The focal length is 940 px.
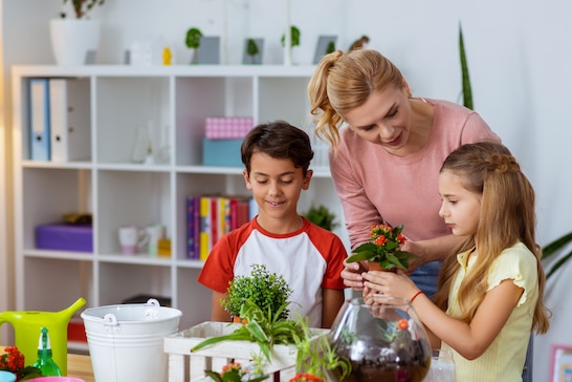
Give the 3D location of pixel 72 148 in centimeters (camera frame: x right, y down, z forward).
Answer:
(-95, -19, 418)

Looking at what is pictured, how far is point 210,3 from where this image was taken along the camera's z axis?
13.7ft

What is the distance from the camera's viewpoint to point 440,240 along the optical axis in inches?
89.7

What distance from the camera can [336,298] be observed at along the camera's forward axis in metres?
2.33

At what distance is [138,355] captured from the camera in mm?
1670

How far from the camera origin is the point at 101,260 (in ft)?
13.5

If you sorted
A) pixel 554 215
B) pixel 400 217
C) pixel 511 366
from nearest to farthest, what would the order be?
pixel 511 366
pixel 400 217
pixel 554 215

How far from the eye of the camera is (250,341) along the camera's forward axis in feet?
5.20

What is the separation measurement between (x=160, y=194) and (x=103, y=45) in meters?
0.75

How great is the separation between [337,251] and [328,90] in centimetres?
42

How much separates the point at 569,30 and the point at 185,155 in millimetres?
1640

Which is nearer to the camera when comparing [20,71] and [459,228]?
[459,228]

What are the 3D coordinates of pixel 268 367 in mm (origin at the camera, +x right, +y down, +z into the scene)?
(-29, 293, 1561)

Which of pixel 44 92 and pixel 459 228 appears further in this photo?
pixel 44 92

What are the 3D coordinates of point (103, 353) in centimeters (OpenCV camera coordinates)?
(-33, 29, 168)

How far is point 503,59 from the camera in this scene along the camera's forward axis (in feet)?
12.4

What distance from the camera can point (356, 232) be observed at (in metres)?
2.53

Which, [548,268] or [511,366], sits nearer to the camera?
[511,366]

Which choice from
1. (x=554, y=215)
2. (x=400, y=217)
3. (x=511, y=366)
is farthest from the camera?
(x=554, y=215)

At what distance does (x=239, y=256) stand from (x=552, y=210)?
1.83 meters

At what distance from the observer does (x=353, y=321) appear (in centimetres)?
148

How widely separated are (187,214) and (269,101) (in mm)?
611

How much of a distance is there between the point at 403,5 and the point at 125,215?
1.54 meters
